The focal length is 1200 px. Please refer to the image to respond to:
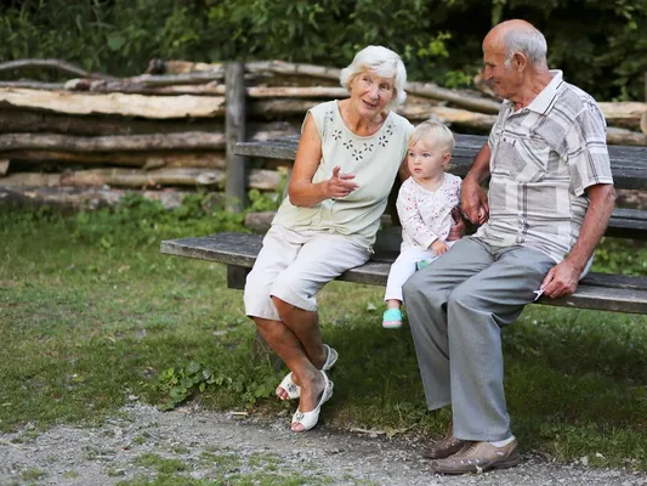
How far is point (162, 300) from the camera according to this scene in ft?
22.8

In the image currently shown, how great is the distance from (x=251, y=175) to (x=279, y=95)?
2.11 feet

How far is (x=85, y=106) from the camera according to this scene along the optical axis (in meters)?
9.17

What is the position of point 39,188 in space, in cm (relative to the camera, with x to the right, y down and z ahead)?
(-221, -42, 934)

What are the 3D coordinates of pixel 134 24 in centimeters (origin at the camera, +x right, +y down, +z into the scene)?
(-165, -189, 1044)

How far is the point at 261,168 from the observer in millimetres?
9077

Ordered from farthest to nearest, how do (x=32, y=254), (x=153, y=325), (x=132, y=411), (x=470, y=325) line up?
(x=32, y=254), (x=153, y=325), (x=132, y=411), (x=470, y=325)

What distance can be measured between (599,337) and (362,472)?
2.11 metres

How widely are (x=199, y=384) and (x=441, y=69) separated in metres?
4.63

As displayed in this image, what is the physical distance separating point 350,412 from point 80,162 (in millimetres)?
5237

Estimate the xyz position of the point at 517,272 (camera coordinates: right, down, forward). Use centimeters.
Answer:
(71, 11, 434)

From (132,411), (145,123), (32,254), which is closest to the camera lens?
(132,411)

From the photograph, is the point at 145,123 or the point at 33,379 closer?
the point at 33,379

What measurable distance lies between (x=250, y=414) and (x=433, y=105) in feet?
13.4

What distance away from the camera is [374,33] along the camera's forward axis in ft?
29.5

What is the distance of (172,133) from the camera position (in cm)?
923

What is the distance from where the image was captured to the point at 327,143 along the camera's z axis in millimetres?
4871

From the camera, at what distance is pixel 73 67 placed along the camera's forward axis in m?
9.60

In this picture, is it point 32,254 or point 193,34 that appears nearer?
point 32,254

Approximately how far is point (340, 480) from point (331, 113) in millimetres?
1514

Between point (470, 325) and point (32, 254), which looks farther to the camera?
point (32, 254)

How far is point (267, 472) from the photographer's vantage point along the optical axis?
437cm

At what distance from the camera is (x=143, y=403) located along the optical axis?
203 inches
